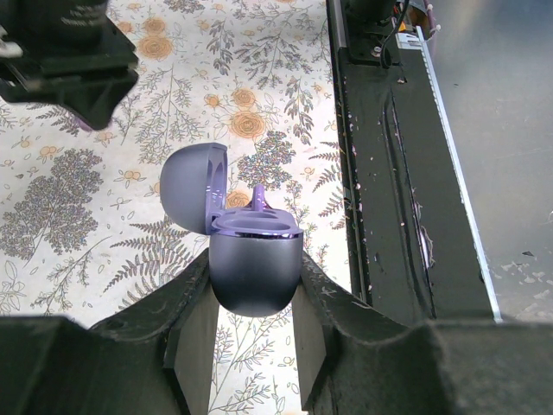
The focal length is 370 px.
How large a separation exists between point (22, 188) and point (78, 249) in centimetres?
9.3

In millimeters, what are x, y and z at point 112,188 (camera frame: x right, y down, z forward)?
(-169, -19, 376)

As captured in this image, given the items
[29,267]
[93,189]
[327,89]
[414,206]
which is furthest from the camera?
[327,89]

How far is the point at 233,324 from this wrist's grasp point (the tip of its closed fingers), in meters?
0.202

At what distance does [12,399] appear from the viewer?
0.030 m

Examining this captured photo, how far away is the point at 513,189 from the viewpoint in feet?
1.435

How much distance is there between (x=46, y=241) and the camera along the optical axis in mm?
342

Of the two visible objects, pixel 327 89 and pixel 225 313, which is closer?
pixel 225 313

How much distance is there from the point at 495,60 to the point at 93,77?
0.539 meters

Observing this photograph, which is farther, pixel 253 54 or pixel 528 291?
pixel 253 54

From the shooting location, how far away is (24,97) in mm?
234

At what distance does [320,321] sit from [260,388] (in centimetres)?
26.5

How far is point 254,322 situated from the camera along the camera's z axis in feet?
1.094

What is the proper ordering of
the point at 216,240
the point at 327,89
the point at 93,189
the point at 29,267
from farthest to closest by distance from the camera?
1. the point at 327,89
2. the point at 93,189
3. the point at 29,267
4. the point at 216,240

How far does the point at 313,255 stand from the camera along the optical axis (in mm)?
371

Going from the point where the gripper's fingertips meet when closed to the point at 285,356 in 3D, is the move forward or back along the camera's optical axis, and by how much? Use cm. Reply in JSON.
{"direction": "forward", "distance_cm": 17.5}

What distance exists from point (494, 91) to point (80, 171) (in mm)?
531

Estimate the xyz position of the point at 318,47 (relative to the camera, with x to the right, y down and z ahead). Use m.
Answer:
(0.057, -0.219, 0.514)

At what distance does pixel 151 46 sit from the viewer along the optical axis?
478 mm

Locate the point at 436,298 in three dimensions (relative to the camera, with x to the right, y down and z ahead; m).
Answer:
(0.154, 0.088, 0.363)

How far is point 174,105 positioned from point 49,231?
0.643 ft

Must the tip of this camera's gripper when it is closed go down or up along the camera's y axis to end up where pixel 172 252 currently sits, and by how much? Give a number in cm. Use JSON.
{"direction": "down", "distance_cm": 2.3}

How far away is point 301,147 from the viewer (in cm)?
43.2

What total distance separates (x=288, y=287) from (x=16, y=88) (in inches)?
8.95

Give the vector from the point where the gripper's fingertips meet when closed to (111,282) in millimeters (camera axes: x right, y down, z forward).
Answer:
(-143, 48, 184)

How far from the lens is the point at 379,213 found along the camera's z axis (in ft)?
1.320

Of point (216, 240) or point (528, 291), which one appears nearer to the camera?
point (216, 240)
